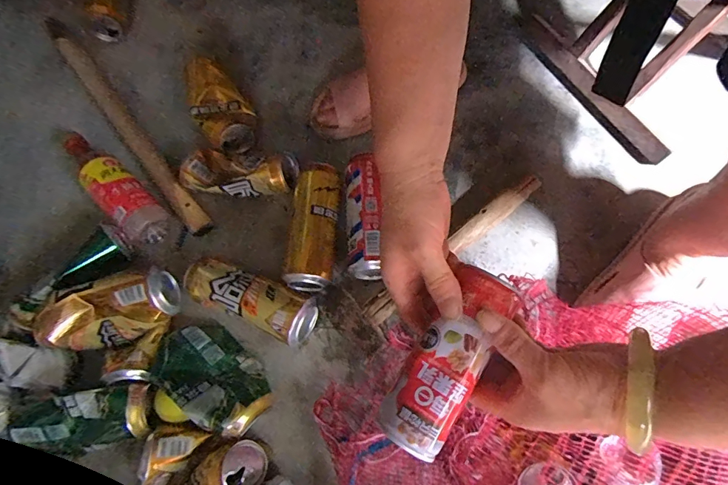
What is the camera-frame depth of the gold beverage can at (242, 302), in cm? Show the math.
Opposite edges: (187, 269), (315, 327)
Physical span parallel to the image plane ≈ 17.7 cm
Apparent span = sqrt((315 - 187)^2 + (327 - 269)^2) = 141 px
Focal length ≈ 420 px
Distance = focal length * physical span / apparent span = 420 * 17.7 / 141 = 52.7 cm
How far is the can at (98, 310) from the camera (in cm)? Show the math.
Opposite edges: (34, 337), (180, 289)
Physical span parallel to the image plane ≈ 18.7 cm
Apparent span = sqrt((180 - 34)^2 + (337 - 289)^2) = 154 px
Distance = focal length * physical span / apparent span = 420 * 18.7 / 154 = 51.0 cm
